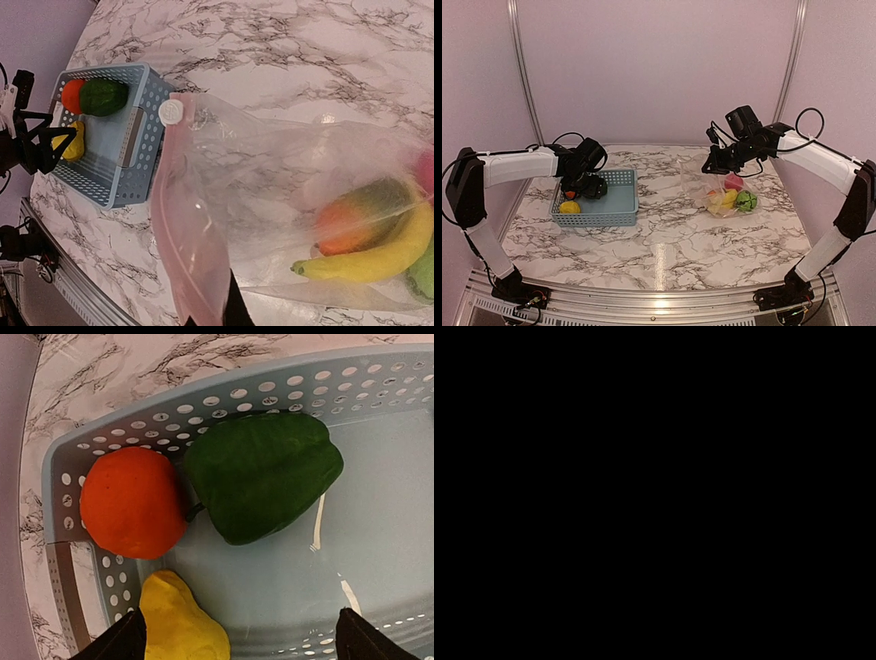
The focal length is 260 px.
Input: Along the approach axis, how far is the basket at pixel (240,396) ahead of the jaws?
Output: 7.6 centimeters
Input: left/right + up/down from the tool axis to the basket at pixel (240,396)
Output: right by 0.0 centimeters / up by 7.9 centimeters
